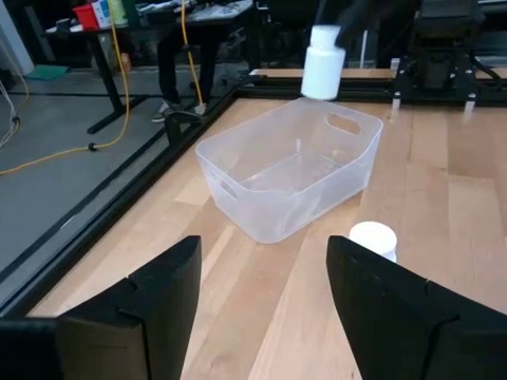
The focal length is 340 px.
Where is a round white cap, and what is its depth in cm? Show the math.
Position in the image: (371, 233)
Opposite edges: (354, 226), (395, 246)
Size in the image = sqrt((395 - 354)^2 + (246 - 226)^2) = 46 px
Physical size ≈ 3.5 cm
Depth = focal length * physical size / size in the image = 340 * 3.5 / 46 = 25.9 cm
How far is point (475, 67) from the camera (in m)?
0.591
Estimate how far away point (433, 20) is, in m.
0.502
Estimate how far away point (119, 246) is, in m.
0.417
